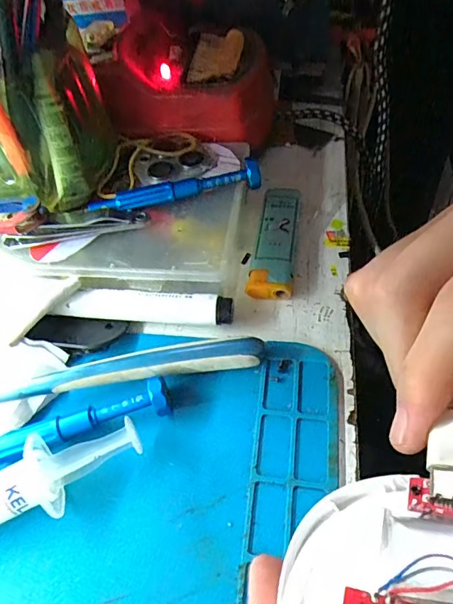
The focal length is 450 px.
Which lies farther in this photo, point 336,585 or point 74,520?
point 74,520

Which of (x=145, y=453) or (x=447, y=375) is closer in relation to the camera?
(x=447, y=375)

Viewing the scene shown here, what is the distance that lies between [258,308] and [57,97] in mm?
138

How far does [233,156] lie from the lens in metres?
0.260

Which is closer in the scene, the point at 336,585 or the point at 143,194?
the point at 336,585

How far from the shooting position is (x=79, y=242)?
22.9cm

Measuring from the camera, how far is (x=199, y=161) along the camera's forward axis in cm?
25.4

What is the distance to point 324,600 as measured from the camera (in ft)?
0.369

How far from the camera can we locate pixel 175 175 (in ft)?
0.819

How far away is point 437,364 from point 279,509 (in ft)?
0.276

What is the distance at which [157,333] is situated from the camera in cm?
22.6

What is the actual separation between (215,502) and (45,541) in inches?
2.65

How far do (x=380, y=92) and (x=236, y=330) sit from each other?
0.168 m

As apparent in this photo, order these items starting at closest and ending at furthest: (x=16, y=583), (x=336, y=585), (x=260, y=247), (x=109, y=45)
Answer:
1. (x=336, y=585)
2. (x=16, y=583)
3. (x=260, y=247)
4. (x=109, y=45)

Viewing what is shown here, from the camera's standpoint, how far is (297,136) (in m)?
0.311

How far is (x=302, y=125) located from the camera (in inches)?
12.33

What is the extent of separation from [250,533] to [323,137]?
0.832 feet

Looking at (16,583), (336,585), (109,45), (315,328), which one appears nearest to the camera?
(336,585)

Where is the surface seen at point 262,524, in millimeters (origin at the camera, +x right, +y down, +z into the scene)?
(13, 83, 167)

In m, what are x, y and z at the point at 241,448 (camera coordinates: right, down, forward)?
(0.006, 0.060, 0.185)

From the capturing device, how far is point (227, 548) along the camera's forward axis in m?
0.163

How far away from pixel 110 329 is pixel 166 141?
123mm

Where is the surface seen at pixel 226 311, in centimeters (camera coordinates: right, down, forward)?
(0.0, 0.5, 21.6)
